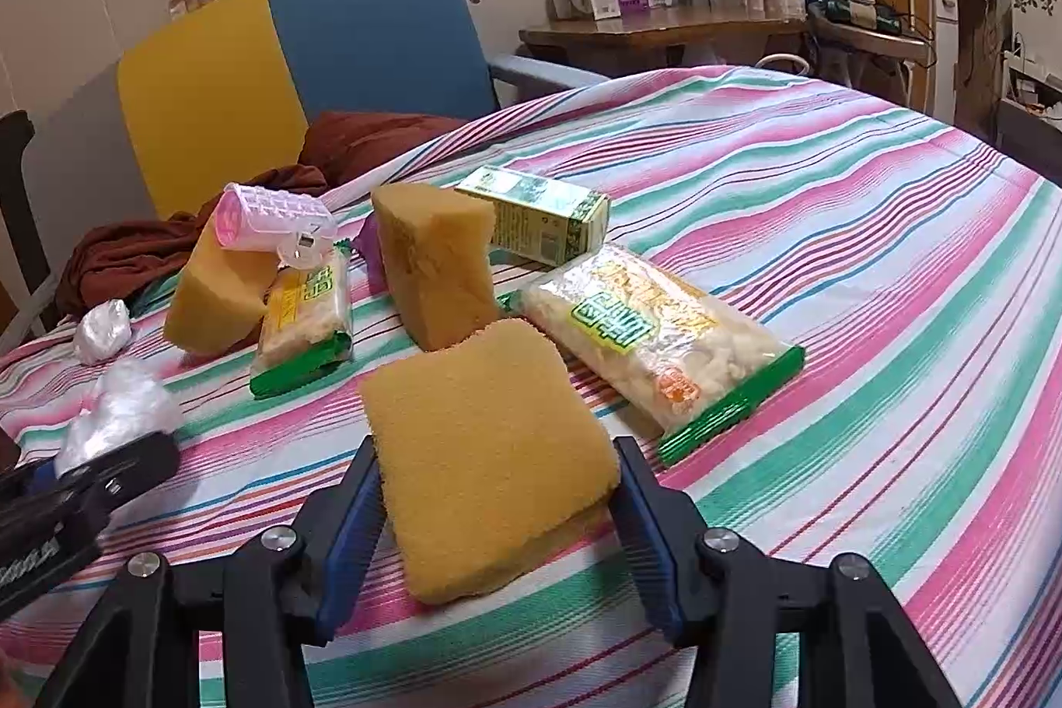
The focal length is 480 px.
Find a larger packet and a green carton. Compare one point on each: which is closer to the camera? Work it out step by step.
Larger packet: at (657, 343), depth ≈ 14.5 cm
Green carton: at (532, 219), depth ≈ 21.8 cm
Comparison: 14.5 < 21.8
Answer: larger packet
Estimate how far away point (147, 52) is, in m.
0.681
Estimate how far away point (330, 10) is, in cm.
74.2
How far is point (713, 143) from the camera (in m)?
0.305
